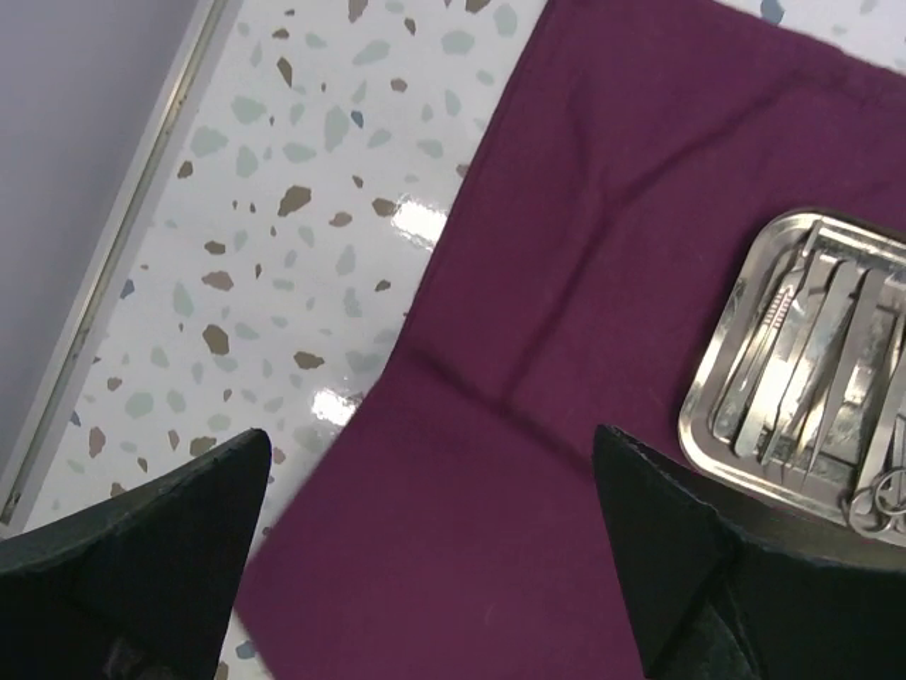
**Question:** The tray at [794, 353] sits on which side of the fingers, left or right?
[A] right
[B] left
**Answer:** A

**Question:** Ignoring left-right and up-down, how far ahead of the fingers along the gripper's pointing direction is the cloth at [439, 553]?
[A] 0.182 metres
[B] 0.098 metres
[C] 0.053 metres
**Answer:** C

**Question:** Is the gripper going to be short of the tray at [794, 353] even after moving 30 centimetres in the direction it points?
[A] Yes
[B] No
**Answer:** B

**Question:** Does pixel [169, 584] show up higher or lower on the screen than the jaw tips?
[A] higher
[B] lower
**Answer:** B

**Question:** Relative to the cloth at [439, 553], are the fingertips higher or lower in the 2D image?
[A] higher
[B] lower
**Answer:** A

